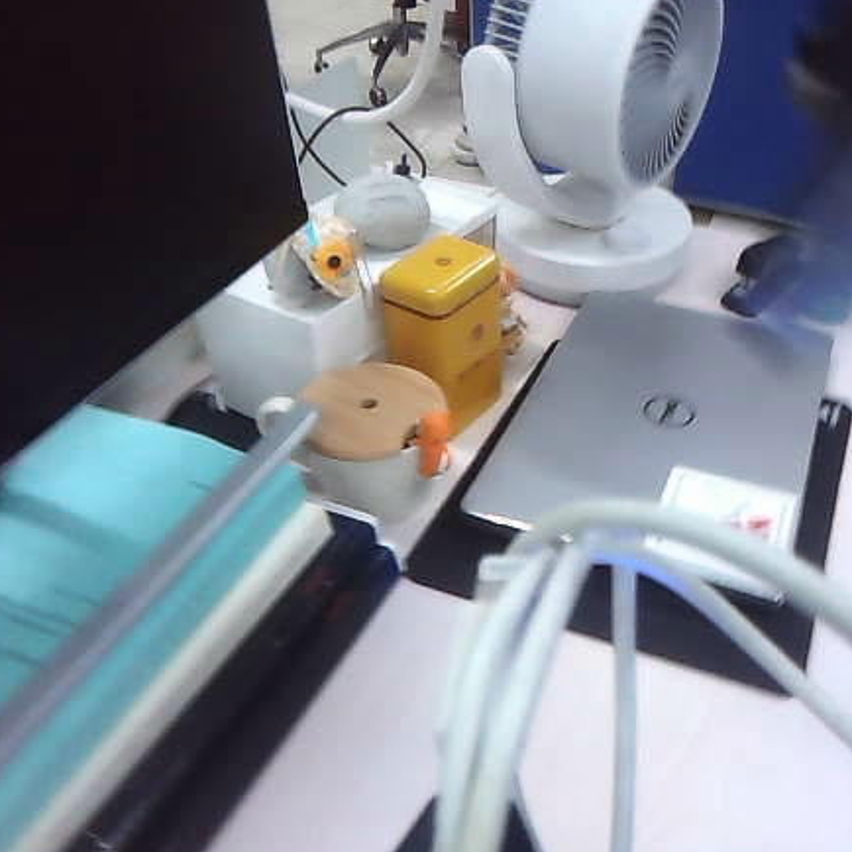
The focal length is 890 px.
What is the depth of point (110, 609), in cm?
44.7
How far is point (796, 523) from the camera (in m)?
0.625
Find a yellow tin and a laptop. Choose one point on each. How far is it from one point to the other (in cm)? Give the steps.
Yellow tin: at (442, 307), depth ≈ 63.8 cm
Laptop: at (670, 415), depth ≈ 71.4 cm
Gap in the image plane ≈ 18.7 cm
Depth gap = 71.4 − 63.8 = 7.6 cm
Distance = √(gap in the image plane² + depth gap²) = √(18.7² + 7.6²) = 20.2 cm
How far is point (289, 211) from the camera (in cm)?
57.2
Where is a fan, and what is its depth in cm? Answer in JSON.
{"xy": [593, 112], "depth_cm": 72.9}
